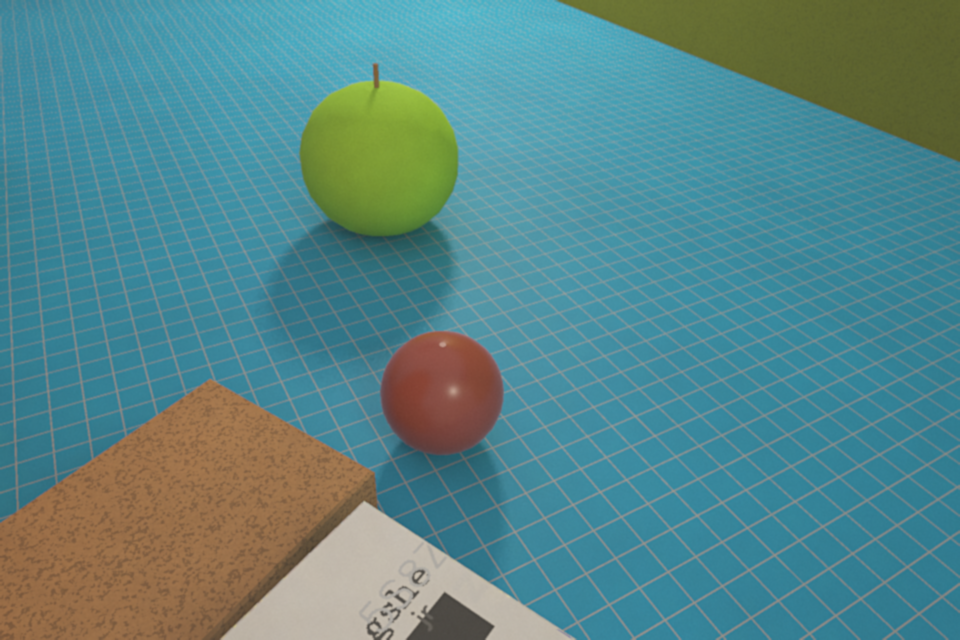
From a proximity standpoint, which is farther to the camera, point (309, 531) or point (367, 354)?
point (367, 354)

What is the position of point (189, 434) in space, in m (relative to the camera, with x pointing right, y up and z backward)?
(-0.078, -0.031, -0.183)

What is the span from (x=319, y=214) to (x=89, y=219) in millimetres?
112

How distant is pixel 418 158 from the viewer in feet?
0.966

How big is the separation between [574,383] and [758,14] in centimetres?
42.4

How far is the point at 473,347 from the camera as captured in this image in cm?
21.1

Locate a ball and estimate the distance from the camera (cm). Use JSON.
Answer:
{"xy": [442, 392], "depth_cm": 20.0}

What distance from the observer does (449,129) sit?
0.313 meters

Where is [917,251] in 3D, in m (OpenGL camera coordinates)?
(0.221, 0.035, -0.344)

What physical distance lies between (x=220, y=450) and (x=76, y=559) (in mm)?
40

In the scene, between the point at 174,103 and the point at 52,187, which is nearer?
the point at 52,187

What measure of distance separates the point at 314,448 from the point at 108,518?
5.0 cm

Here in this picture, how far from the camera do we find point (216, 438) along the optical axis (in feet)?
0.599

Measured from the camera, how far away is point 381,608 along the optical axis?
11.9 centimetres

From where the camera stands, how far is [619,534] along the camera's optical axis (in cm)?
20.3

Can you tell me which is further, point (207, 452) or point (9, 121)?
point (9, 121)

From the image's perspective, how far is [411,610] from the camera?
0.119 metres

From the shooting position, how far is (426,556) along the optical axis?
127 mm
